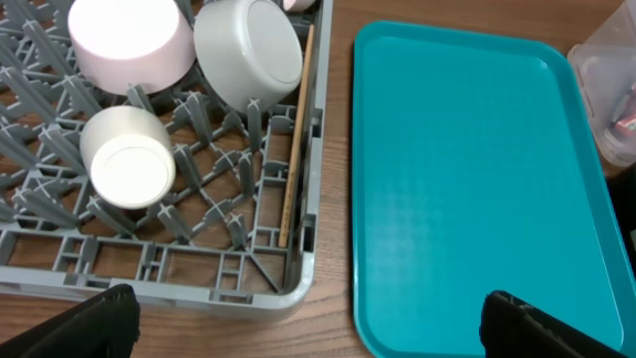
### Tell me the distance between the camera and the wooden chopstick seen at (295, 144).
about 14.1 inches

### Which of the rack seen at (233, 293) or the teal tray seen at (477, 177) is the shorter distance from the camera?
the rack

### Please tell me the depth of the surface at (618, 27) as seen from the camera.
about 17.2 inches

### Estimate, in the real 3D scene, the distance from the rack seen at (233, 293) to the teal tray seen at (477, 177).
about 12.1 inches

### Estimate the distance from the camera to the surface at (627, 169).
about 16.6 inches

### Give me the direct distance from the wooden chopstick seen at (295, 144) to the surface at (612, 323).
about 14.8 inches

